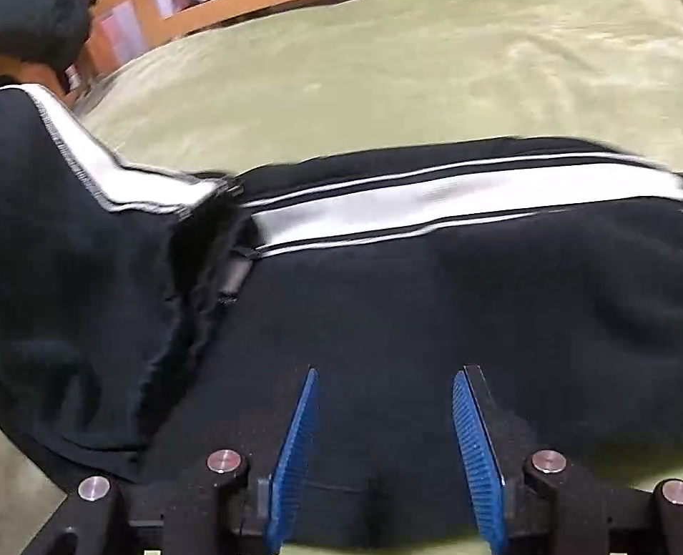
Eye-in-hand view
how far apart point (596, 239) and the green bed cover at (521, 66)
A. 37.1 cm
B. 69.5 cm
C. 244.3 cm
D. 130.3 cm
A
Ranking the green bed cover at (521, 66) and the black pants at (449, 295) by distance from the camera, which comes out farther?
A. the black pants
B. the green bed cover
B
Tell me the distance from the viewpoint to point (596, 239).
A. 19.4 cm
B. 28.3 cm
A
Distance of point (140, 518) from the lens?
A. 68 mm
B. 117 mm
A
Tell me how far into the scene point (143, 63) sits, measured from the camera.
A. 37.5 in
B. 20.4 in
A
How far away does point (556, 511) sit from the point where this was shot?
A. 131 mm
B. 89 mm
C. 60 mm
C
